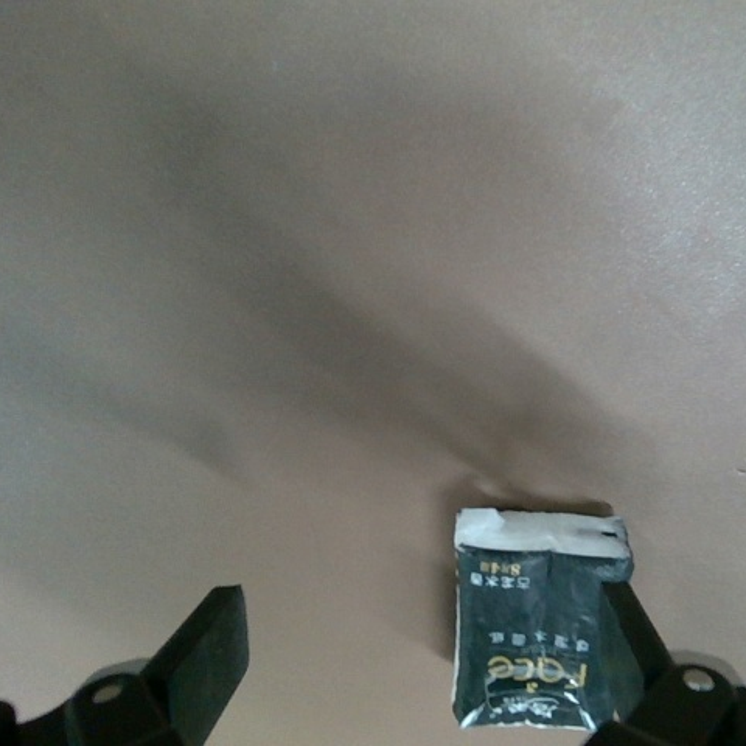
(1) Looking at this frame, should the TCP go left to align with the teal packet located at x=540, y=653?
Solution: no
